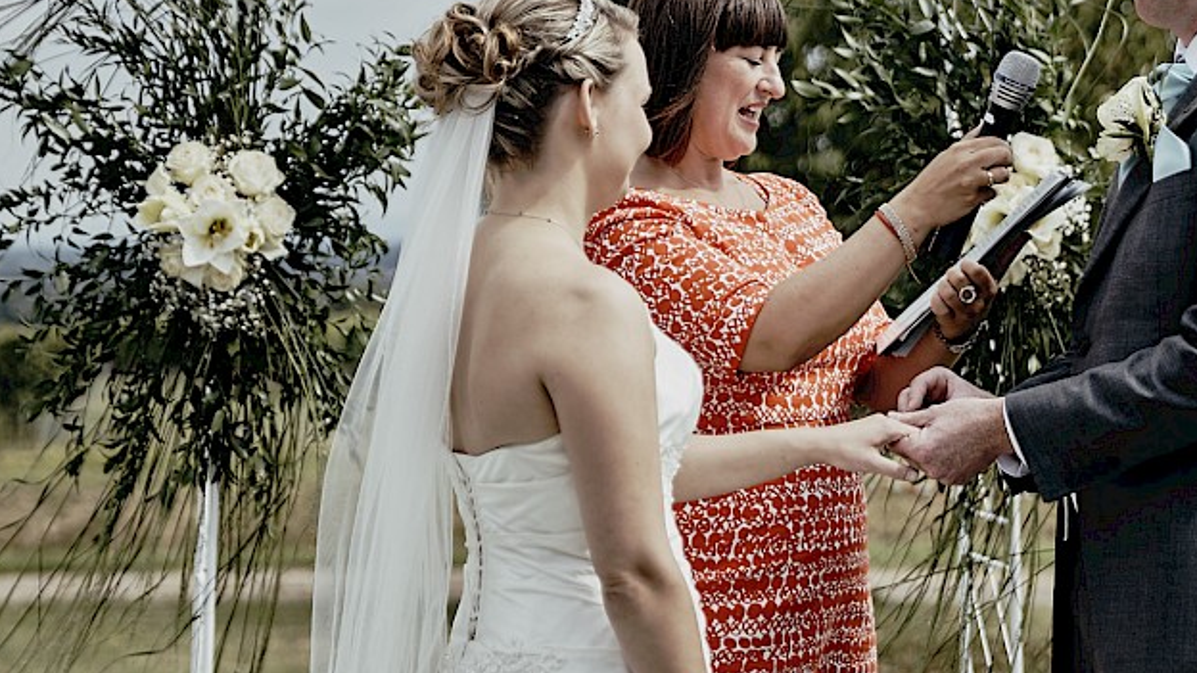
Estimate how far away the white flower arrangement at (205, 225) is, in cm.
356.8
